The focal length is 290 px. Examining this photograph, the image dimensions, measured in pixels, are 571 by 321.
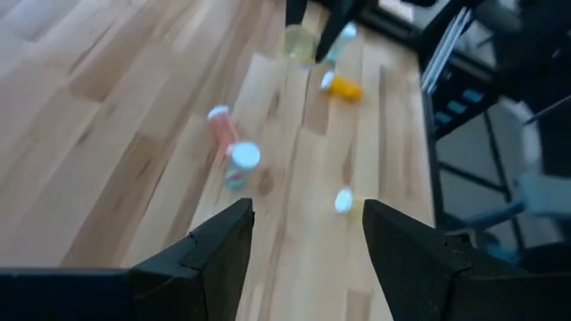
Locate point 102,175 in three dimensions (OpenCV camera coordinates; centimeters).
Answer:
(-17.8, 1.2, 27.5)

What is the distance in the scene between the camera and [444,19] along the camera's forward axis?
53.0 centimetres

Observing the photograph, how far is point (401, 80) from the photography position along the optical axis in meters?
0.53

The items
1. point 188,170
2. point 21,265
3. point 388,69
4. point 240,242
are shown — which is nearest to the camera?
point 240,242

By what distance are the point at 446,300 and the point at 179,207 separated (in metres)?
0.27

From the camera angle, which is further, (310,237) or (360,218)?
(360,218)

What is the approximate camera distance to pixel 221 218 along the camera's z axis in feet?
0.28

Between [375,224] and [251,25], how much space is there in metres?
0.43

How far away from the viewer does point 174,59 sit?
14.48 inches

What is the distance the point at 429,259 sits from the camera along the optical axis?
0.07 meters

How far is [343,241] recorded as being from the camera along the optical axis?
1.109ft

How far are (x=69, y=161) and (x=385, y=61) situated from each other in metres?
0.52

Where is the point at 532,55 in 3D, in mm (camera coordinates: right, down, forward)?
(495, -217, 579)

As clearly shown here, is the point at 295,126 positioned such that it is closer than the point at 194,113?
No

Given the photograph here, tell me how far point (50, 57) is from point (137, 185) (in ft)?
0.58

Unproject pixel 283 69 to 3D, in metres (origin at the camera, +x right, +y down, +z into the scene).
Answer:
(-0.006, -0.141, 0.433)

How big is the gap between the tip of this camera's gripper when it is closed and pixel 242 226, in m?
0.03

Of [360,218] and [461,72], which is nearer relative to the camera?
[360,218]

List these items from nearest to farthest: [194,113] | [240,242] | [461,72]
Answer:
[240,242]
[194,113]
[461,72]

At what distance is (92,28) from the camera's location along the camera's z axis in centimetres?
34.3

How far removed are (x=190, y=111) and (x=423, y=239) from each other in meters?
0.32

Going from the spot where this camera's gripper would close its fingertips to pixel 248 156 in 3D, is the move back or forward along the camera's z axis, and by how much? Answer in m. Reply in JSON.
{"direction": "forward", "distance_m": 0.164}

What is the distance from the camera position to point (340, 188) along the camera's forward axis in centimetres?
37.1

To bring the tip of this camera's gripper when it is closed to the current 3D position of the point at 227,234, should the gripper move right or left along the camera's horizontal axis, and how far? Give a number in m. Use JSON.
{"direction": "left", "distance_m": 0.026}

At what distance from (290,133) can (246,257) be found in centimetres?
29.7

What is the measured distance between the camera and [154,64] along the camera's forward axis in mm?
353

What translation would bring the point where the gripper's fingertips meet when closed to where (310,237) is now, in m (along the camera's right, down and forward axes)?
(0.016, 0.065, 0.216)
